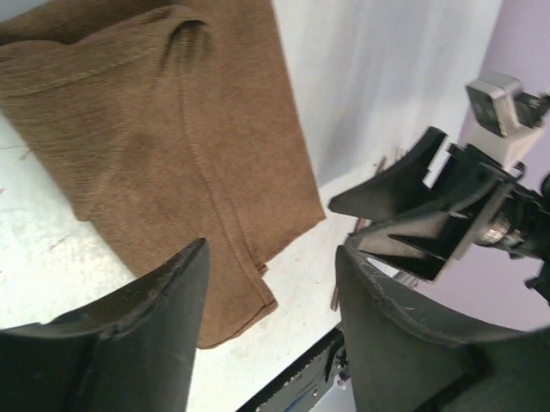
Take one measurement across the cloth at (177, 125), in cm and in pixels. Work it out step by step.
Physical size ≈ 14.2 cm
Opposite edges: (71, 204), (280, 50)
Size in the image = sqrt((280 - 71)^2 + (204 - 50)^2) = 260 px
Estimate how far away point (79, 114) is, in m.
0.141
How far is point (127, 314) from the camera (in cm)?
7.7
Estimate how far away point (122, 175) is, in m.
0.177
